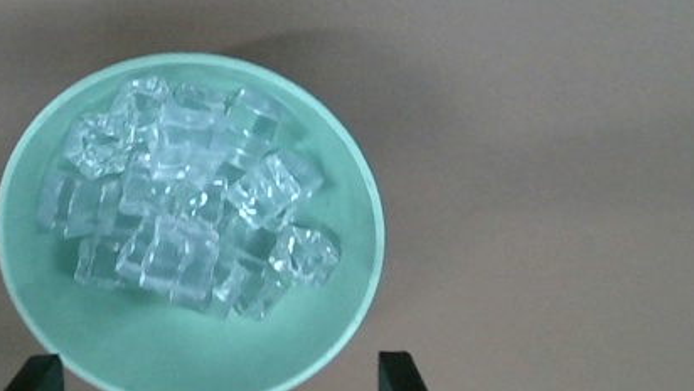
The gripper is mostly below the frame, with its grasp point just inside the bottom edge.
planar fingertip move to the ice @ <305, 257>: right: 1.1 inches, up: 0.1 inches
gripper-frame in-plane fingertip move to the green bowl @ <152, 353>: left: 1.3 inches, down: 1.5 inches
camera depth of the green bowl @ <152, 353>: 10.2 inches
